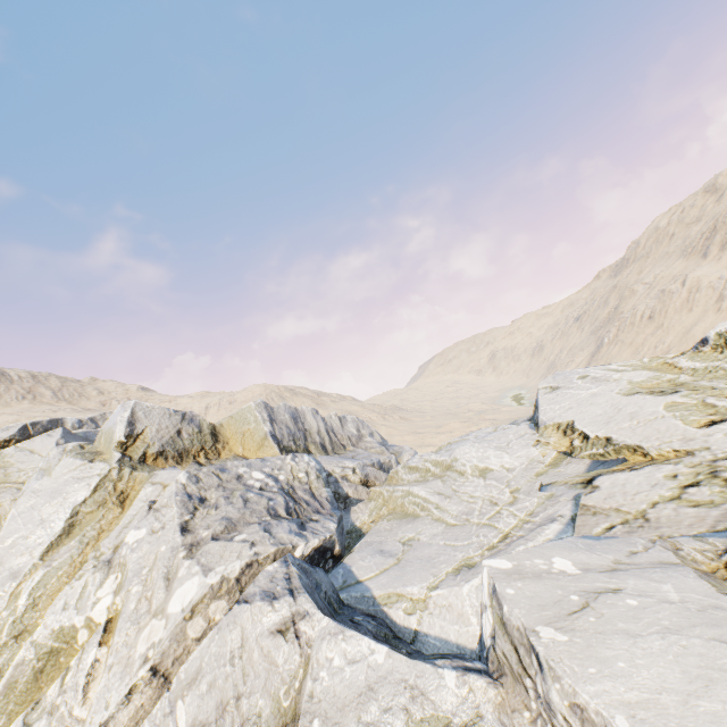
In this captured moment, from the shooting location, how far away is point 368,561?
10188 mm

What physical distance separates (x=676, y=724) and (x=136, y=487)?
18608 millimetres

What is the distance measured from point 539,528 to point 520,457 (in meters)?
3.82

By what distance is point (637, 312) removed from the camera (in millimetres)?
65125

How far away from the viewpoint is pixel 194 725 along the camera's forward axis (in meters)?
5.68

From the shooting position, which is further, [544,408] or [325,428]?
[325,428]

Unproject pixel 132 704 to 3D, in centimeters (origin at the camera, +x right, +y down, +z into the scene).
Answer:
(-419, 619, 659)

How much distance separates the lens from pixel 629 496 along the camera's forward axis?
24.9ft

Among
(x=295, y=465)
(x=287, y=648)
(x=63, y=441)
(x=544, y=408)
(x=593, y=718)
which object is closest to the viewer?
(x=593, y=718)

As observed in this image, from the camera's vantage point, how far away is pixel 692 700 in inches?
128

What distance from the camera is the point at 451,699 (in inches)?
177

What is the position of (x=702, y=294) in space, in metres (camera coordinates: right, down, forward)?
(49.93, -10.12, 53.53)

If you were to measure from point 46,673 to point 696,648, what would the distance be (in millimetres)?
12089

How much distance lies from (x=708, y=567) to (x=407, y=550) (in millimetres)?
6533

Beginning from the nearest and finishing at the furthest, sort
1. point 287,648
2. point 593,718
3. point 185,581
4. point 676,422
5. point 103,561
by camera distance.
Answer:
point 593,718
point 287,648
point 185,581
point 676,422
point 103,561

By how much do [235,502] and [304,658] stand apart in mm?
6158

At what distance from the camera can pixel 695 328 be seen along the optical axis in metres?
49.0

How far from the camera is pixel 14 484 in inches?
783

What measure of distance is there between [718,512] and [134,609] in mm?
11526

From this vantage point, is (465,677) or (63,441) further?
(63,441)

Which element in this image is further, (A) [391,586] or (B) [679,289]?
(B) [679,289]

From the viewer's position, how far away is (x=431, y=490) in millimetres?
12570

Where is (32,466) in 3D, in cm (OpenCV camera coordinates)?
(-1916, 595, 2103)
